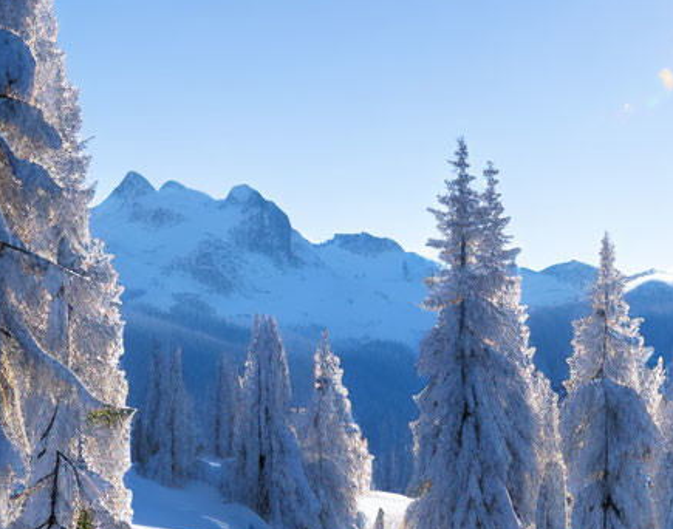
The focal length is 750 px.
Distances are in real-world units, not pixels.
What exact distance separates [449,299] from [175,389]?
115 ft

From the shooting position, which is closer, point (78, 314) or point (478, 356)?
point (78, 314)

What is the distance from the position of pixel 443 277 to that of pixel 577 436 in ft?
22.8

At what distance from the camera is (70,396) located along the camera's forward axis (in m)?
12.9

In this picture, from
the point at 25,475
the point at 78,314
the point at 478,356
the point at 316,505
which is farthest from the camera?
the point at 316,505

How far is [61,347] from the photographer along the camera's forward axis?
15.0 meters

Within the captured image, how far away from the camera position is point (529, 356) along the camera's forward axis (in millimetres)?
30638

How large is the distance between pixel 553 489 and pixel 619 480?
11.0 metres

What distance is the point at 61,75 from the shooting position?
19266 mm

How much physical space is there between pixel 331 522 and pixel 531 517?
22.4 meters

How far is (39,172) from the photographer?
12.5m

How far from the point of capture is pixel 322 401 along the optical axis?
45406mm

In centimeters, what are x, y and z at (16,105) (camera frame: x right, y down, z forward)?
(-539, -266, 1246)

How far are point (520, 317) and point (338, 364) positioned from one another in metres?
18.1

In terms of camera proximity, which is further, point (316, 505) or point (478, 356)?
point (316, 505)

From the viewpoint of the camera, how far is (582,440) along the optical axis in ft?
78.7

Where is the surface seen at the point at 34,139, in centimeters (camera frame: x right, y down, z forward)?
(-516, -213, 1268)

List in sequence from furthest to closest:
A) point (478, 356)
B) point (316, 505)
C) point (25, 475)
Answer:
1. point (316, 505)
2. point (478, 356)
3. point (25, 475)

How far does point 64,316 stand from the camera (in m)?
15.5

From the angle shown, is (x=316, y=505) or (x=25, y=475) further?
(x=316, y=505)

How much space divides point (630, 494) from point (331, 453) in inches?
934

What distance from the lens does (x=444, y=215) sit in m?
22.5

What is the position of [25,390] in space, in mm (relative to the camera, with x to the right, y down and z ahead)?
(-5411, 2190, 12884)
